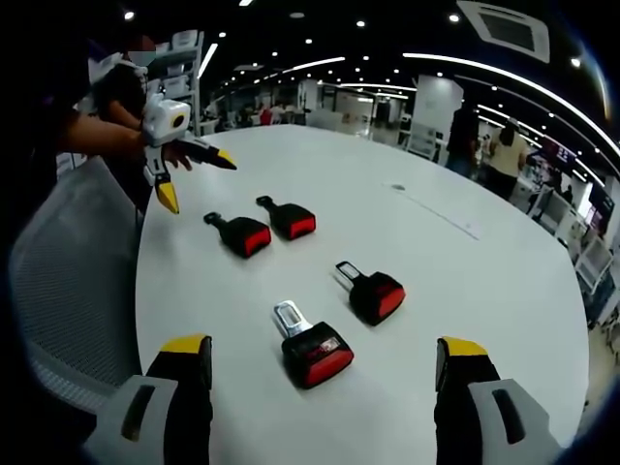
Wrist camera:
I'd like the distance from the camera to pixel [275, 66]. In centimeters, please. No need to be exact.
Estimated at 465 centimeters.
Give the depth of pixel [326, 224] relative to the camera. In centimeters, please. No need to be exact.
Around 35 centimeters.
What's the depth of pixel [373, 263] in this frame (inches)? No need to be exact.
11 inches, roughly.
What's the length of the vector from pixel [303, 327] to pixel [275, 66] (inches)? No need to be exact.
Roughly 286 inches.
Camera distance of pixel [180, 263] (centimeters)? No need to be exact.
Its depth is about 25 centimeters.
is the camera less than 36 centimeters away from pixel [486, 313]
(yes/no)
yes
